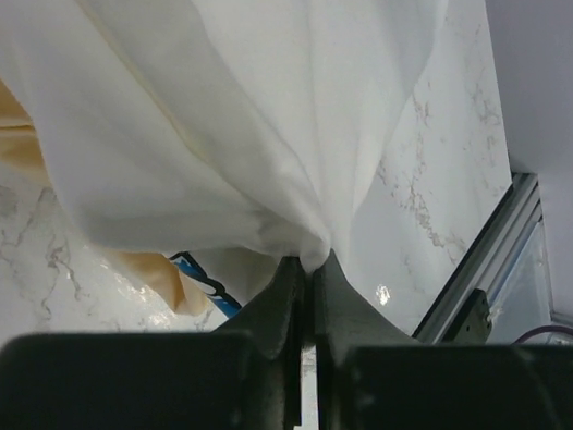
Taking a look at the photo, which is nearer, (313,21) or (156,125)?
(156,125)

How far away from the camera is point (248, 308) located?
0.304 feet

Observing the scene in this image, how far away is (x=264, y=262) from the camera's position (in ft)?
0.457

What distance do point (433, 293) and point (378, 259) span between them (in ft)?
0.345

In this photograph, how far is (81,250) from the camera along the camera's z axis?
187mm

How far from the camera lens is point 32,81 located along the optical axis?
0.129 meters

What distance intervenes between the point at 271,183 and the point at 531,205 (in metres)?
0.548

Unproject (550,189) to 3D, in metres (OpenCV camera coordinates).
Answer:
(0.367, -0.035, 0.566)

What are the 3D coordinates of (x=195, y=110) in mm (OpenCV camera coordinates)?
(-28, -33, 134)

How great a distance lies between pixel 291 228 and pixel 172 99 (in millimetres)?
54

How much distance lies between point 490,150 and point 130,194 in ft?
1.405

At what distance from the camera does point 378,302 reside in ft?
1.129

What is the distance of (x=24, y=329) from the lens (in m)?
0.177

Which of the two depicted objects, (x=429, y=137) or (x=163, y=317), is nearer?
(x=163, y=317)

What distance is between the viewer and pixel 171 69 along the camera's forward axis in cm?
13.5

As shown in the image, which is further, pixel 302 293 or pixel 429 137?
pixel 429 137

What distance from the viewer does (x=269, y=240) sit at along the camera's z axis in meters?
0.132
